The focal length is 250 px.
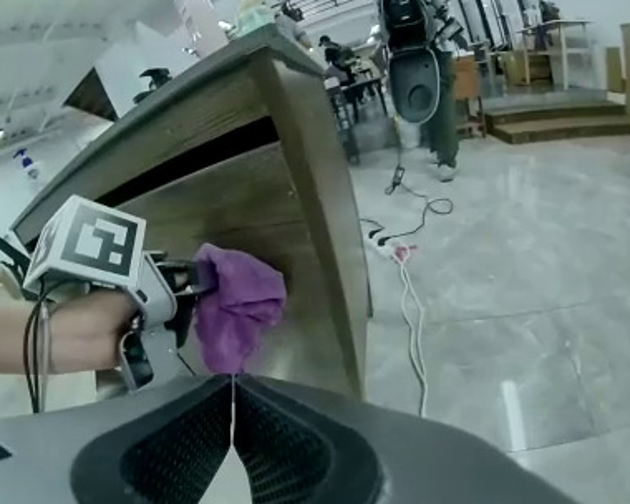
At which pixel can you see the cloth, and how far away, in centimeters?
(241, 302), 25.7 centimeters

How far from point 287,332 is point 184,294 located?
0.585 ft

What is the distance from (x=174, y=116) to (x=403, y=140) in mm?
2634

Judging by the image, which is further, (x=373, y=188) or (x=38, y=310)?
(x=373, y=188)

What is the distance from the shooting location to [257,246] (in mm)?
271

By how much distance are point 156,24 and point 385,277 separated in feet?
16.728

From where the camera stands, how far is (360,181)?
1965mm

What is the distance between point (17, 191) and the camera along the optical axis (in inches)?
94.84

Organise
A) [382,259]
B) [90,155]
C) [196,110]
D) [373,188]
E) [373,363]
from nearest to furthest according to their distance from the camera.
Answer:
[196,110], [90,155], [373,363], [382,259], [373,188]

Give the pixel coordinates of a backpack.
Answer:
(411, 27)

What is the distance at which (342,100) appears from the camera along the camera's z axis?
2331 millimetres

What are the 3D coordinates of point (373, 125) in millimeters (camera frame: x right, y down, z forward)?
(674, -1322, 2607)

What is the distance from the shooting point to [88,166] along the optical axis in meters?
0.233

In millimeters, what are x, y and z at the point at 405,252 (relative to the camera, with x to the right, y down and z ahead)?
(389, 3, 1116)

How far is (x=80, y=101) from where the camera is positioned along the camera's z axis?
2.781 metres

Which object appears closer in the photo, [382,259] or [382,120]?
[382,259]

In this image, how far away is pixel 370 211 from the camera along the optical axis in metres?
1.515

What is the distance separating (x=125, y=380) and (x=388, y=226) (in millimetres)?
1307

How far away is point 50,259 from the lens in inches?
3.89
